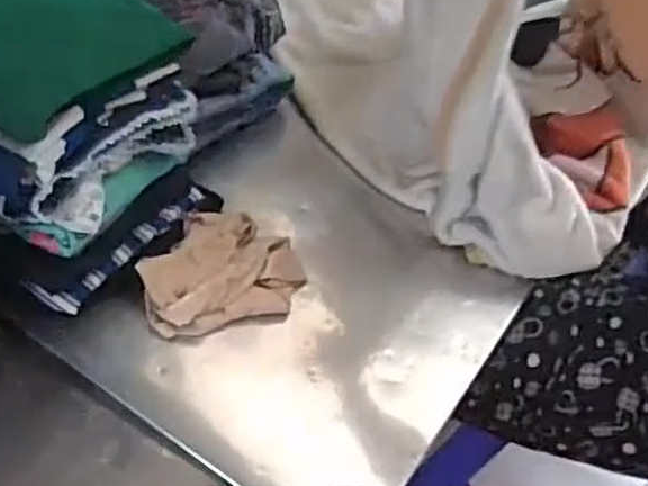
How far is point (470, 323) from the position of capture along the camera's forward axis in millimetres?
732

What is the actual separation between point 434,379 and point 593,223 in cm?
21.4

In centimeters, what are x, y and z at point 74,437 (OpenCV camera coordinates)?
(-20.8, 16.2, 58.7)

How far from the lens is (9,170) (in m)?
0.526

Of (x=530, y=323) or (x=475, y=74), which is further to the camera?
(x=530, y=323)

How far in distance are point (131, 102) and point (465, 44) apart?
28.6 cm

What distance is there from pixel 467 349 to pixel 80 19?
43.9 cm

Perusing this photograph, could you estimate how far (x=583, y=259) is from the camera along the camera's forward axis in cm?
74.5

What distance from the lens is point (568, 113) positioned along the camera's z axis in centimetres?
88.6

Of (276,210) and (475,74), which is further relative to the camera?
(276,210)

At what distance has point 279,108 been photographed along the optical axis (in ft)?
2.949

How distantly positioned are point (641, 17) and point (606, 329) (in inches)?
12.82

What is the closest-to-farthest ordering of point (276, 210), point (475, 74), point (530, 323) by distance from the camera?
point (475, 74) < point (530, 323) < point (276, 210)

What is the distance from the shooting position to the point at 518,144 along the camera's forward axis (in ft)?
2.342

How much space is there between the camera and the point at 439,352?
27.80 inches

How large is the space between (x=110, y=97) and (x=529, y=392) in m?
0.470

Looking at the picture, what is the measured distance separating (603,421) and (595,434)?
1.6 cm

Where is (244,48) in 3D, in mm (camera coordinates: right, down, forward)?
(-86, -200, 790)

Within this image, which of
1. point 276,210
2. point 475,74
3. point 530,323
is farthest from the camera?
point 276,210

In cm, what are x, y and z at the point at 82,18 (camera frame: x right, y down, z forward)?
(-18.6, -17.1, 56.2)

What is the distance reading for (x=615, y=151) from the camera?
83.0 centimetres

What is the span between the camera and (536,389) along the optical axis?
2.422 ft
